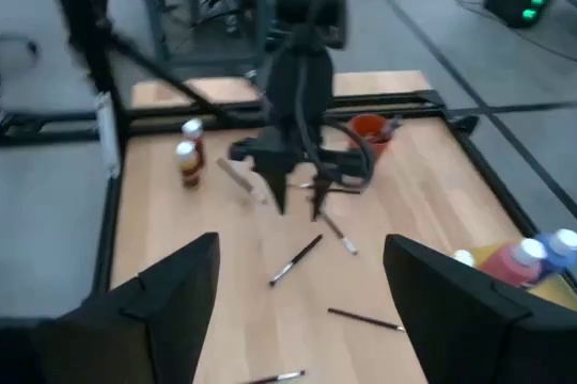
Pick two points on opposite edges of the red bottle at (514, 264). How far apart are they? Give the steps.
Real size ≈ 4.9 cm
Edge pixels: (506, 246), (522, 283)
Size in pixels = √((522 − 506)² + (283 − 246)²) = 40 px
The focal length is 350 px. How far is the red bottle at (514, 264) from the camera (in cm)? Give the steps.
Depth = focal length × real size ÷ size in pixels = 350 × 4.9 ÷ 40 = 42.9 cm
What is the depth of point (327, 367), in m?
0.47
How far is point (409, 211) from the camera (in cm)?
64.8
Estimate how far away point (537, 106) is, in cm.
233.6
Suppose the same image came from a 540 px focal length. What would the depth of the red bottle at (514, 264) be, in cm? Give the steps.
Depth = focal length × real size ÷ size in pixels = 540 × 4.9 ÷ 40 = 66.2 cm
